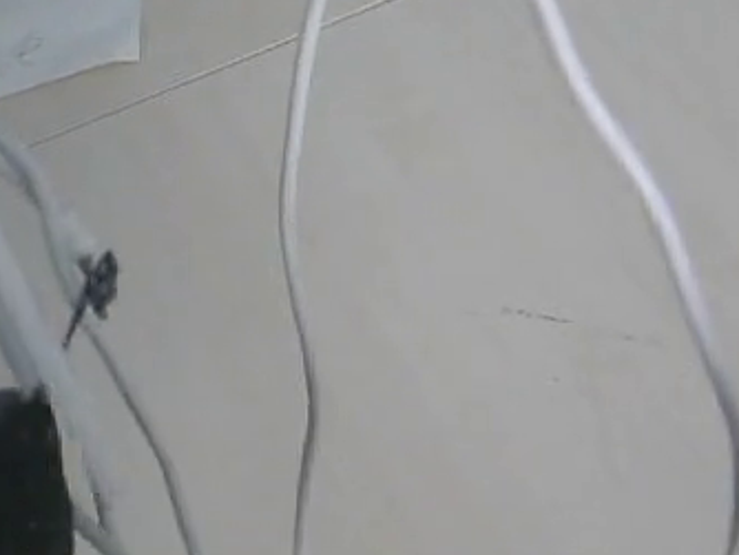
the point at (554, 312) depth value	46.1 cm
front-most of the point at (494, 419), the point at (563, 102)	The point at (494, 419)
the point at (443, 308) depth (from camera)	47.7 cm
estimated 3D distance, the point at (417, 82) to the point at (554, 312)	18.2 cm
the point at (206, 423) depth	46.6 cm
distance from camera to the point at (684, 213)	48.2 cm
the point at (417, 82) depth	58.7 cm
